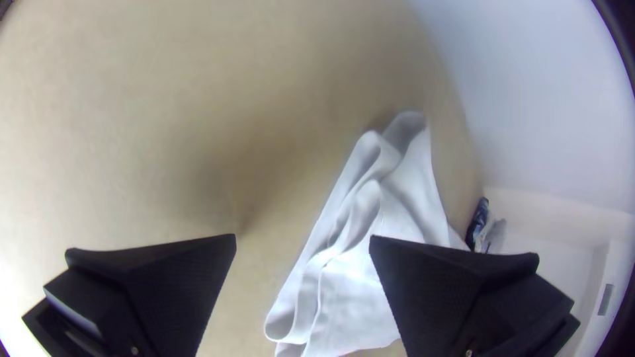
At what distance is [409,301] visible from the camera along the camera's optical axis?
7.1cm

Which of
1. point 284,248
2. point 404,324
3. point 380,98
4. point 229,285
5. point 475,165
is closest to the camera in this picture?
point 404,324

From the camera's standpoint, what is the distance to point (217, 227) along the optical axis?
11.4cm

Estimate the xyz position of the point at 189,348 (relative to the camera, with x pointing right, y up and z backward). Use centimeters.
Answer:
(-4.0, -5.9, -5.8)

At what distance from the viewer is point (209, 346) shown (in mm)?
114

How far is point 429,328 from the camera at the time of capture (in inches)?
2.23

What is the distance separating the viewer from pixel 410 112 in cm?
21.6

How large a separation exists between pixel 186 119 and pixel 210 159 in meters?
0.024

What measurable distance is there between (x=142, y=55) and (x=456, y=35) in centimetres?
58.4

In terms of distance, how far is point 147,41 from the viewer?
0.076 meters

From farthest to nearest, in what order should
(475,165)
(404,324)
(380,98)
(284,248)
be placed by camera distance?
(475,165) → (380,98) → (284,248) → (404,324)

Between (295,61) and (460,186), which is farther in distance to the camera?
(460,186)

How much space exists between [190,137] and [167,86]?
29 millimetres

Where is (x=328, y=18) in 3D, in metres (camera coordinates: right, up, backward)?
(0.020, 0.125, -0.140)

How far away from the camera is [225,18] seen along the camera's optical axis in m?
0.098

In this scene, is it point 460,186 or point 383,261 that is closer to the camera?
point 383,261

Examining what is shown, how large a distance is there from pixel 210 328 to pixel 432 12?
61.9 cm

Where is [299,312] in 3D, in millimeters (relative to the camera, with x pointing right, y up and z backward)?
(-1, -97, -152)

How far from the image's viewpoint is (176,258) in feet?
0.195

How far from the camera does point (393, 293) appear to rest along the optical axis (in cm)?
8.3

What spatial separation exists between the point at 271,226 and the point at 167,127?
0.264 ft

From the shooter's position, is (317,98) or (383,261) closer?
(383,261)

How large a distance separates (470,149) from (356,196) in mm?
472
